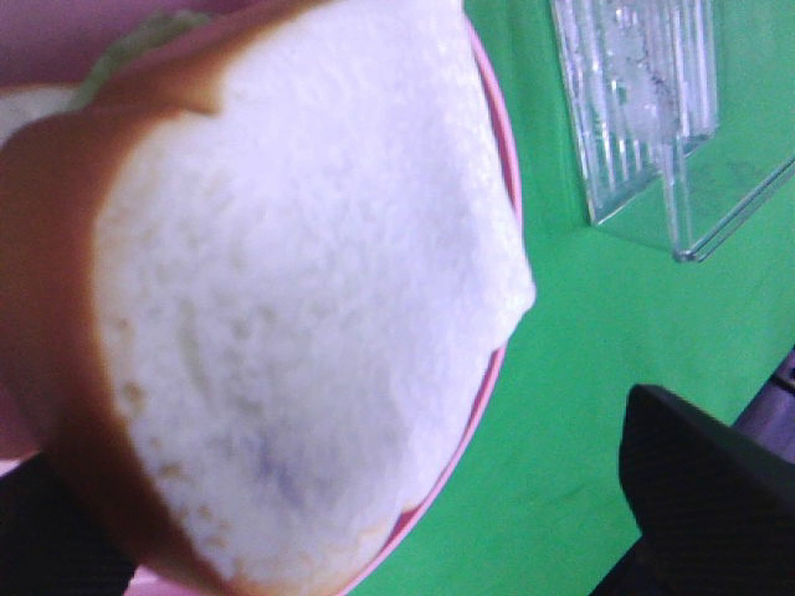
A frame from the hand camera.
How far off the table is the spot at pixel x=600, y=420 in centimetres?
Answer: 0.0
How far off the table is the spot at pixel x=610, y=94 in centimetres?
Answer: 1.9
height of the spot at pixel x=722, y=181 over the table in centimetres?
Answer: 3.0
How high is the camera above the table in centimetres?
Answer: 16.8
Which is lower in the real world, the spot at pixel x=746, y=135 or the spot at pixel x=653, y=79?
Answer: spot at pixel x=746, y=135
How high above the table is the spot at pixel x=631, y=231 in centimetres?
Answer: 2.0
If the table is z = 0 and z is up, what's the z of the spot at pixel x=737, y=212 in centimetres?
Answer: 4.9
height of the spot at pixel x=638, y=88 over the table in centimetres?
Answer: 3.5
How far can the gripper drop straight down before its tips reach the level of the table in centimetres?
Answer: 8.3
